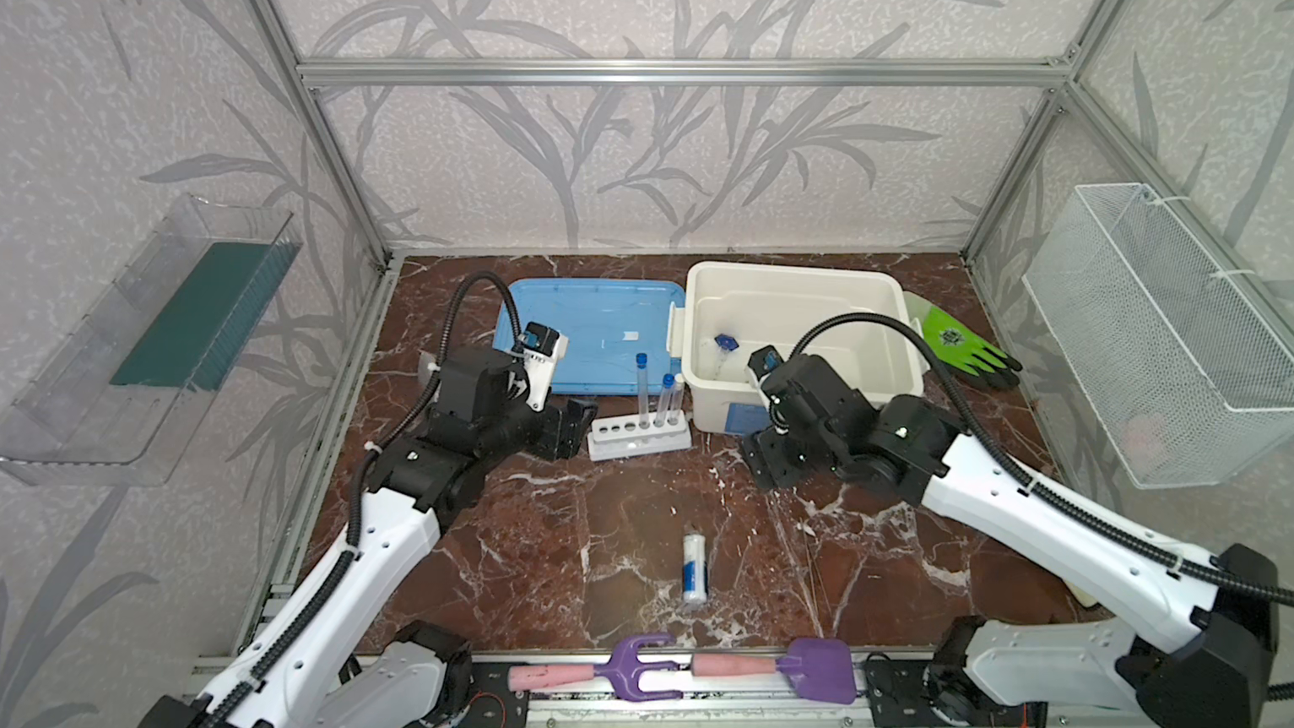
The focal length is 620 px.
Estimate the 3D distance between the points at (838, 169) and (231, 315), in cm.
97.2
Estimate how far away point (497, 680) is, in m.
0.757
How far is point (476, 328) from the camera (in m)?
1.137
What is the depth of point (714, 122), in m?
1.076
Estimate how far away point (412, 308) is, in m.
1.159
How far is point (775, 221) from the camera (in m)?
1.246
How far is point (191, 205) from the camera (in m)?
0.776
